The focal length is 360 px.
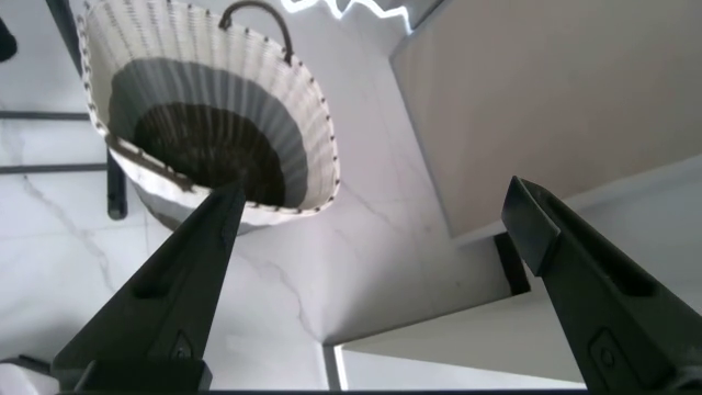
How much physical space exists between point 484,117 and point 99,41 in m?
1.043

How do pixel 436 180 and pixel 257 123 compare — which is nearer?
pixel 257 123

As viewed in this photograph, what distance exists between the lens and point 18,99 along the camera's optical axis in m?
0.889

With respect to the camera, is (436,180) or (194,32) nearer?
(194,32)

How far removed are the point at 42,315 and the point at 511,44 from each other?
1416 millimetres

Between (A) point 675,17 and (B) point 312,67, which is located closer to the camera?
(A) point 675,17

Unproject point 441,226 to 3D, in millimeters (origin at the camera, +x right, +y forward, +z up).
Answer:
(345, 1315, -109)

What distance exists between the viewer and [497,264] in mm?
1373

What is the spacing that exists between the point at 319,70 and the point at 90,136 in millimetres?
749

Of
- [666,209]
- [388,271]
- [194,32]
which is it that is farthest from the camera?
[388,271]

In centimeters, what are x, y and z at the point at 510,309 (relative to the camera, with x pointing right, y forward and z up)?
(47.9, 103.9, -33.3)

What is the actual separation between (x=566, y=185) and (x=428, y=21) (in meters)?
0.767

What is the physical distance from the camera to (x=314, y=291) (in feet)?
3.442

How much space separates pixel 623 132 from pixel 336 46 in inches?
38.29

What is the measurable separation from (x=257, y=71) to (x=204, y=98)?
0.632 feet

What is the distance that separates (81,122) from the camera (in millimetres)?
927

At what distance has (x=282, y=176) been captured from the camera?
94.0cm

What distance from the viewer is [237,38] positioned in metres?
0.694

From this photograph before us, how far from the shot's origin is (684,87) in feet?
2.506

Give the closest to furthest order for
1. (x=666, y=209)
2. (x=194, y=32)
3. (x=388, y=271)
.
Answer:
(x=194, y=32) < (x=666, y=209) < (x=388, y=271)

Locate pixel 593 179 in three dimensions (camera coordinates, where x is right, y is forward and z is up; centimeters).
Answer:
(64.6, 92.4, 4.6)

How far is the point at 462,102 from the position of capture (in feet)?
4.033

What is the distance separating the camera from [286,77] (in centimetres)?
73.8
